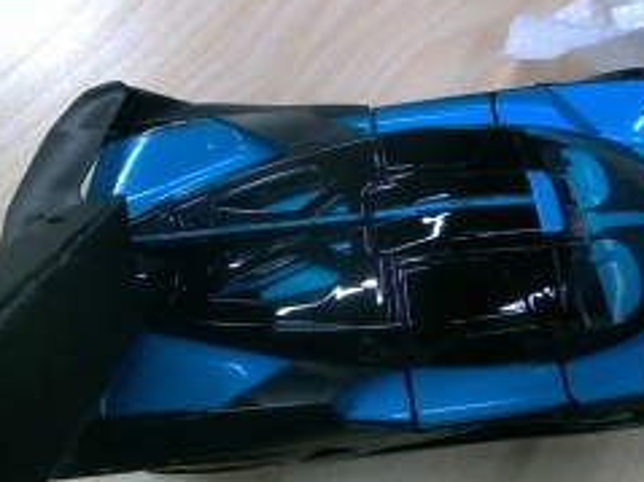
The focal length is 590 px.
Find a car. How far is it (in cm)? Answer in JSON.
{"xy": [408, 257], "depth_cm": 9.3}
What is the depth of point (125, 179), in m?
0.094
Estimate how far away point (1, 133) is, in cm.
14.7
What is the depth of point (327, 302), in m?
0.094
